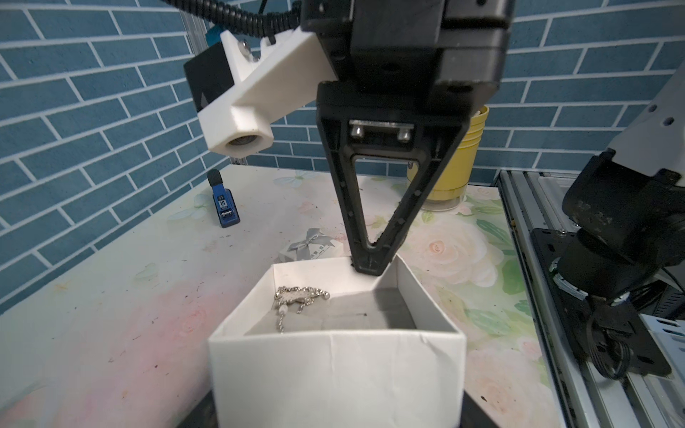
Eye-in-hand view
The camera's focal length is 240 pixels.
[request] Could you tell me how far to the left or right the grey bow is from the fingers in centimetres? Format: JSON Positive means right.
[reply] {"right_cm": -3.2}
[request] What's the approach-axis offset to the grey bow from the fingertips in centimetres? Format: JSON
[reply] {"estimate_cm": 27.4}
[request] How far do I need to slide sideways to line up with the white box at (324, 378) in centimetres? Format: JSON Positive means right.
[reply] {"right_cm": -0.3}
